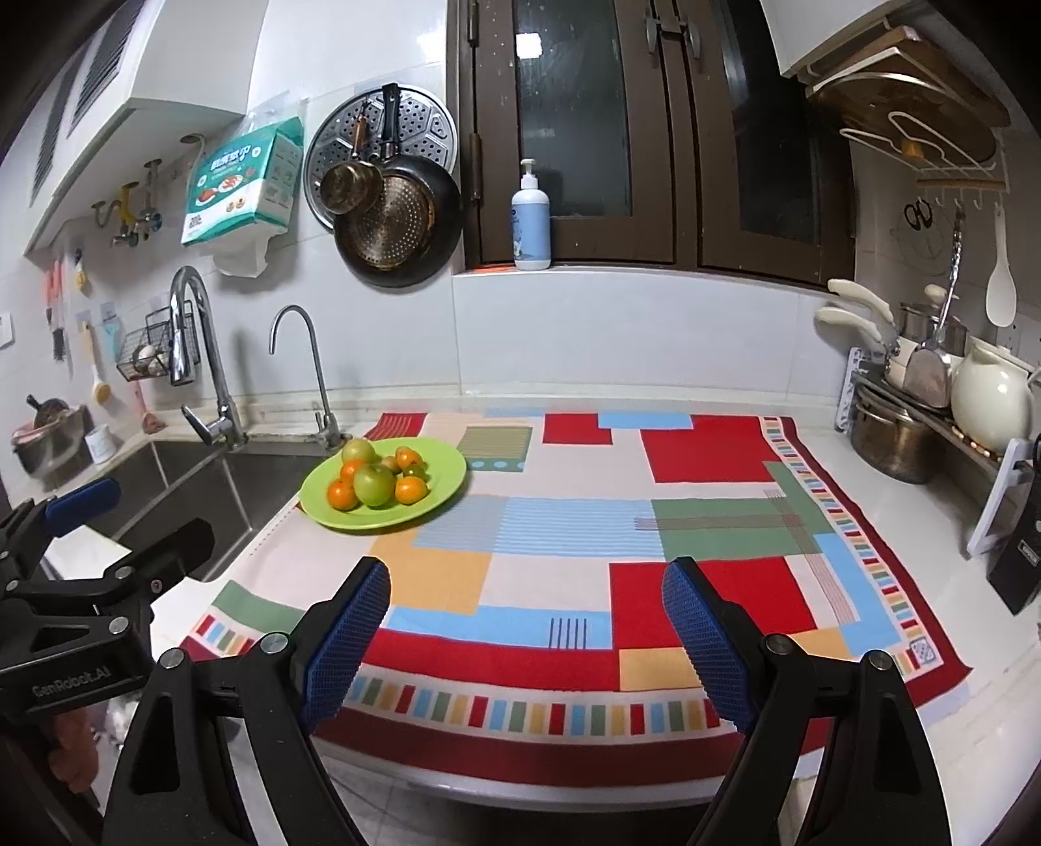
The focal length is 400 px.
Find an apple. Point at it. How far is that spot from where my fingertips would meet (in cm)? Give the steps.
Where the fingertips would meet: at (529, 558), depth ≈ 12.9 cm
Apple: at (374, 483), depth ≈ 43.1 cm
Forward = object depth − fingertip depth = 43.1 − 12.9 = 30.2 cm
Right of the fingertips ≈ -17.3 cm
Down from the fingertips ≈ 0.3 cm
Distance = √(forward² + right² + down²) = √(30.2² + (-17.3)² + 0.3²) = 34.8 cm
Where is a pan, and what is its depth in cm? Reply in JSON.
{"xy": [399, 242], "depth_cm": 54.2}
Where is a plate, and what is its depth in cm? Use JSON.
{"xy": [446, 465], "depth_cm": 52.4}
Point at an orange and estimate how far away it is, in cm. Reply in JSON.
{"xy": [410, 489], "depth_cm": 44.9}
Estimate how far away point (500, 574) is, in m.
0.361
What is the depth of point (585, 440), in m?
0.608
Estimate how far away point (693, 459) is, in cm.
54.2
